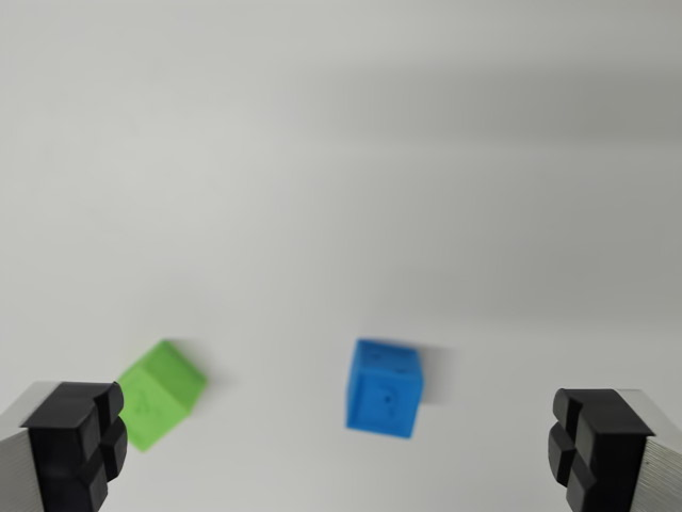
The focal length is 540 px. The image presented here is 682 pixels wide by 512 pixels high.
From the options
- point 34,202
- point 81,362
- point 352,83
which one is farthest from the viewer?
point 81,362

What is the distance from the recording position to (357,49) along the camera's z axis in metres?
0.400

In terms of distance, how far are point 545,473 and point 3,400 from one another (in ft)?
1.617

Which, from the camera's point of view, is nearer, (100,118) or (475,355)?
(100,118)

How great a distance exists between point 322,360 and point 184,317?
0.123 metres

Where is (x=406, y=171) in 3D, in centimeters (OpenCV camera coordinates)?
(4.5, -6.8, 42.4)

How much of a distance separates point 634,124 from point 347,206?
0.225 m

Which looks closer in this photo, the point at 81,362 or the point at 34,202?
the point at 34,202

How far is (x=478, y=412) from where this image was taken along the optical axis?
47.8 cm

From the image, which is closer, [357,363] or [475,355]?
[357,363]

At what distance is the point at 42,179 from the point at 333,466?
34.9cm

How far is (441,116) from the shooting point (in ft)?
1.351

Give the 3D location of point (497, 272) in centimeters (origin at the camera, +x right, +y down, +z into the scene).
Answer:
(12.1, 1.2, 44.4)

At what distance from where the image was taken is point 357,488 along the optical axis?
50.3 centimetres

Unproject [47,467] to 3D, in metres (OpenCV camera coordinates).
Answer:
(-0.051, 0.035, 0.091)

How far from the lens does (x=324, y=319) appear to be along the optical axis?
0.460 meters

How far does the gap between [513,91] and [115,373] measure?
406mm

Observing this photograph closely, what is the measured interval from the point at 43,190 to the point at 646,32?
18.67 inches

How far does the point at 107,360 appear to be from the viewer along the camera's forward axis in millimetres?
476

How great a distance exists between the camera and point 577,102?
1.333 feet

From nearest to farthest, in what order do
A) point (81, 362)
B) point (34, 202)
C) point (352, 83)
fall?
point (352, 83), point (34, 202), point (81, 362)

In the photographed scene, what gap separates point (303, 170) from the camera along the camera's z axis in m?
0.426

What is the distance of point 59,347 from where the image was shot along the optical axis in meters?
0.473
